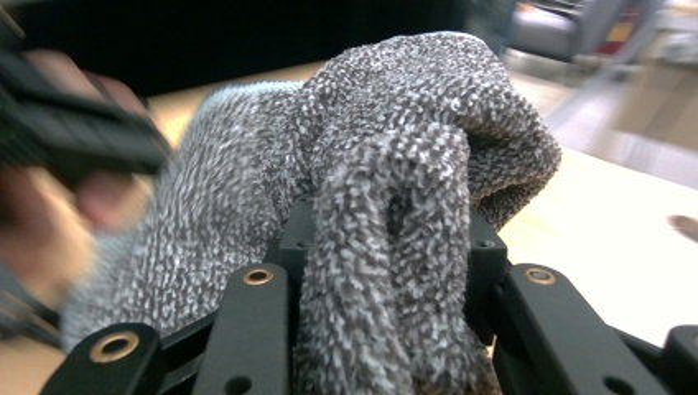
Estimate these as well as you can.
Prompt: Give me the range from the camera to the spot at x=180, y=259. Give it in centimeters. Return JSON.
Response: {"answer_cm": 11.0}

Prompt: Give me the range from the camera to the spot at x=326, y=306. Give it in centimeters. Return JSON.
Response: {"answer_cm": 6.4}

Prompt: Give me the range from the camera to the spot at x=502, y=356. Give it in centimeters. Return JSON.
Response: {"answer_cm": 6.8}

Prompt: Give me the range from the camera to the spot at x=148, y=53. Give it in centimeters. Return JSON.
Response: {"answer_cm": 73.0}

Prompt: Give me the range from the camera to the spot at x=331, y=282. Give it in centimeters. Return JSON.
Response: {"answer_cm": 6.5}

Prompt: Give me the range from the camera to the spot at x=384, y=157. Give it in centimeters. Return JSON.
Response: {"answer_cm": 7.1}

